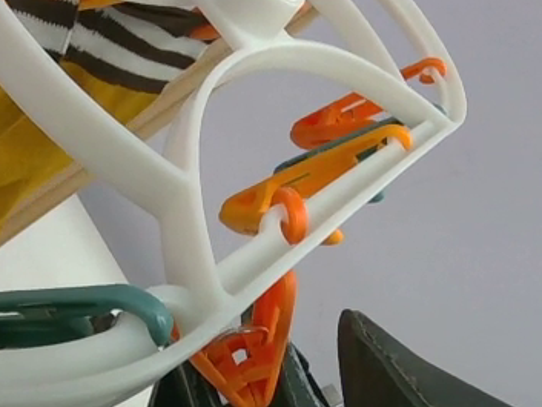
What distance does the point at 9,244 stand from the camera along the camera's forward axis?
2.280ft

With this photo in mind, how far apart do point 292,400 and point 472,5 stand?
25.27 inches

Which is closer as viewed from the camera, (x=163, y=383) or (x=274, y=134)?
(x=163, y=383)

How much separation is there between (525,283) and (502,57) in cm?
26.8

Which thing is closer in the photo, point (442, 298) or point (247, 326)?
point (247, 326)

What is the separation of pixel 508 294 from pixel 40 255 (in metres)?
0.584

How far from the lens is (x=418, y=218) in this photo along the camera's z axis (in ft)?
2.535

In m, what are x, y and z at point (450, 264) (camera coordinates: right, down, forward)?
(0.224, 0.078, 0.771)

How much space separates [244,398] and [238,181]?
0.689 m

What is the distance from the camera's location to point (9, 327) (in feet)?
0.336

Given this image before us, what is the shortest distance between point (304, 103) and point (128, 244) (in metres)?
0.339

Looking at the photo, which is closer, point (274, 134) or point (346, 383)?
point (346, 383)

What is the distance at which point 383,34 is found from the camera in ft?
2.436

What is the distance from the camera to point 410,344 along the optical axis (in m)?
0.806

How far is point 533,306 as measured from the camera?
2.457ft

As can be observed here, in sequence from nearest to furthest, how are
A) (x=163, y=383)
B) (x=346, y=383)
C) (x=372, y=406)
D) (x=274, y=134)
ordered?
(x=372, y=406) → (x=346, y=383) → (x=163, y=383) → (x=274, y=134)

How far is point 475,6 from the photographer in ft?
2.325

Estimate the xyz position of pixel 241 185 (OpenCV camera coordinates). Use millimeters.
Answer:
(-42, -25, 847)

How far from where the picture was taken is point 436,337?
0.794m

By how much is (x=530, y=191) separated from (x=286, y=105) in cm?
31.6

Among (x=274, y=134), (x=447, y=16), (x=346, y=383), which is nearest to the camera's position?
(x=346, y=383)

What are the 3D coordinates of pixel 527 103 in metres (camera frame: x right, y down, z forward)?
(0.288, -0.112, 0.711)

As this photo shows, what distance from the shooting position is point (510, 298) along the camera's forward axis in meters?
0.756
